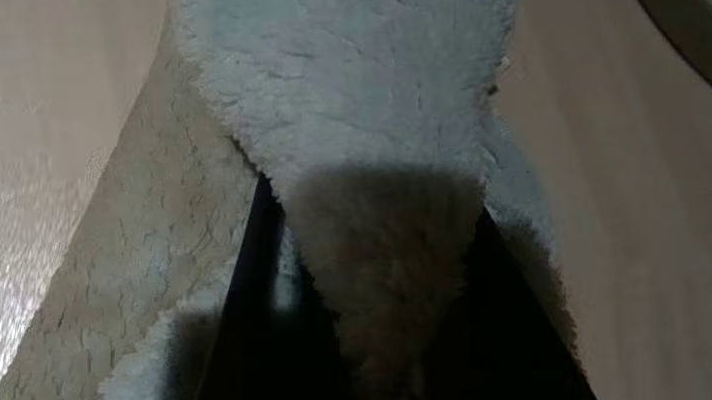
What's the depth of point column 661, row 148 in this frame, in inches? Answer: 5.0 inches.
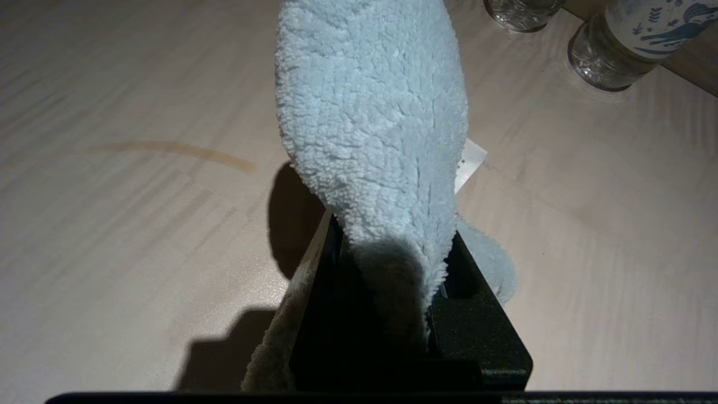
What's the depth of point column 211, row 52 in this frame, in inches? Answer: 10.4 inches.
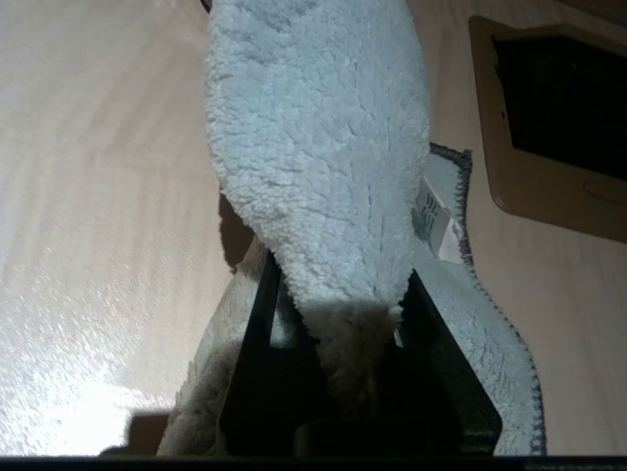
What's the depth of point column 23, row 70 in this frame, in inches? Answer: 6.0 inches.
